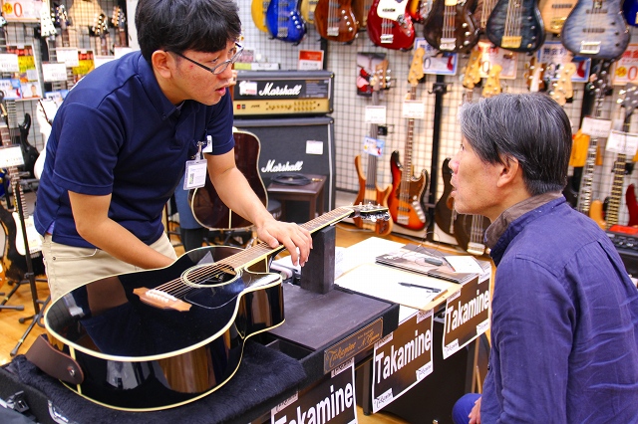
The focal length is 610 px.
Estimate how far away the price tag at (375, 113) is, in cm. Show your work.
Edges: (364, 115), (386, 115)
Actual span: about 16.9 cm
Apparent span = 386 - 364 = 22 px
Depth = focal length * actual span / apparent span = 610 * 16.9 / 22 = 468.6 cm
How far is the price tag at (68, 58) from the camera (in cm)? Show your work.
Edges: (56, 57), (78, 57)
Actual span: about 15.3 cm
Apparent span = 78 - 56 = 22 px
Depth = focal length * actual span / apparent span = 610 * 15.3 / 22 = 424.2 cm
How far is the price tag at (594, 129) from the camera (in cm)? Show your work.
Edges: (581, 126), (610, 129)
Actual span: about 19.1 cm
Apparent span = sqrt((610 - 581)^2 + (129 - 126)^2) = 29 px
Depth = focal length * actual span / apparent span = 610 * 19.1 / 29 = 401.8 cm
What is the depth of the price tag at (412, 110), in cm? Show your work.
Edges: (401, 109), (424, 109)
Actual span: about 17.4 cm
Apparent span = 424 - 401 = 23 px
Depth = focal length * actual span / apparent span = 610 * 17.4 / 23 = 461.5 cm
